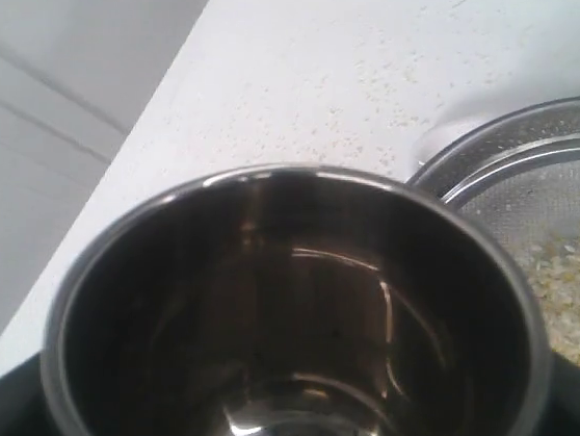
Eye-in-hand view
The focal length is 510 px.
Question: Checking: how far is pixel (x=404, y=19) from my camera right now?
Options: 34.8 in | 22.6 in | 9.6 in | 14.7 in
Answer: 14.7 in

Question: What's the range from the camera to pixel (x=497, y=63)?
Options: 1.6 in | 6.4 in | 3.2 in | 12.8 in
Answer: 12.8 in

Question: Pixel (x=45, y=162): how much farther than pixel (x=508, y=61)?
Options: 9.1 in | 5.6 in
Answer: 5.6 in

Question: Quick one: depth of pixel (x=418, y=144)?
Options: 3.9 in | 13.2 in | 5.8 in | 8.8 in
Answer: 13.2 in

